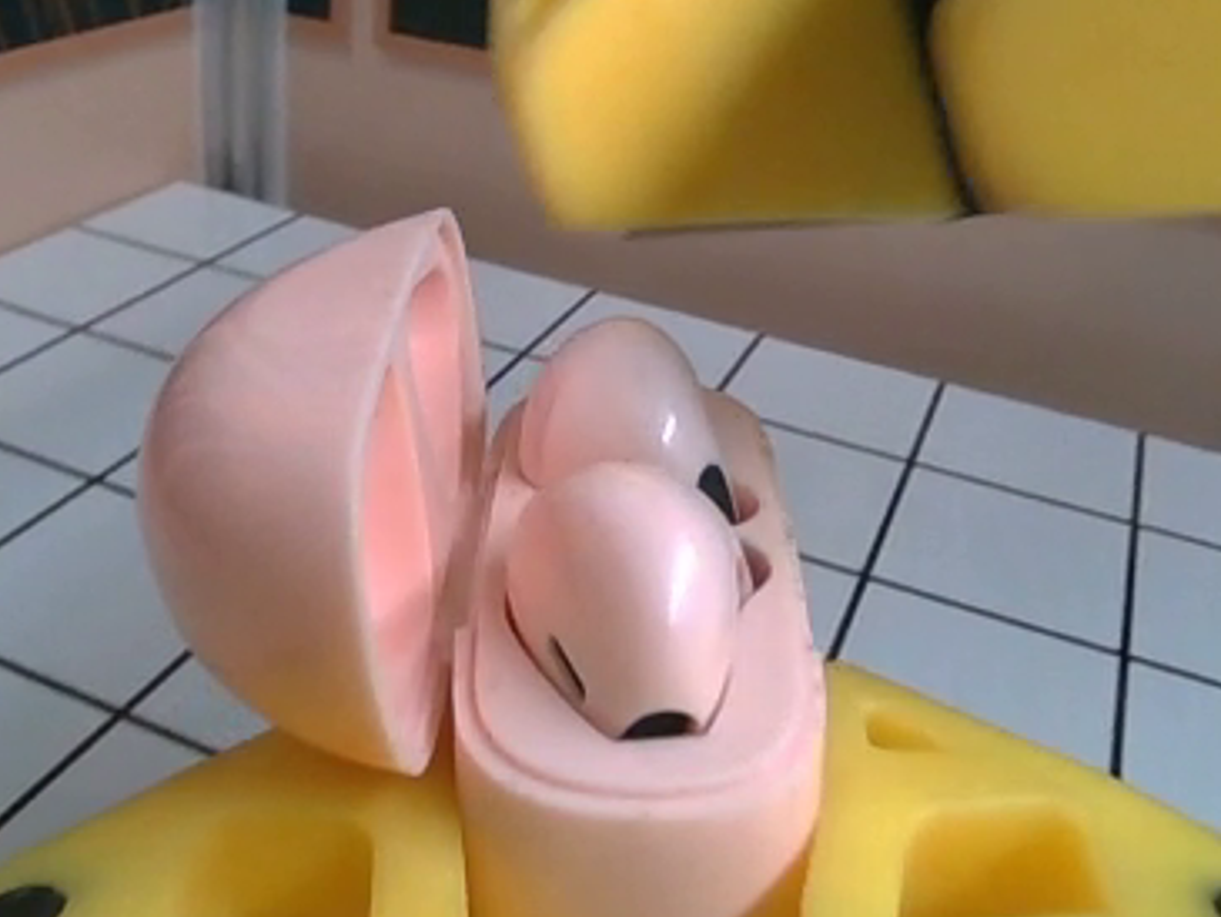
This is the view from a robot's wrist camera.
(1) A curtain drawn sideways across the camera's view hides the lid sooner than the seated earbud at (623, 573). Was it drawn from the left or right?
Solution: left
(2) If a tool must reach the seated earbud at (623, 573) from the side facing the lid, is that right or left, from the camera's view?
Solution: left
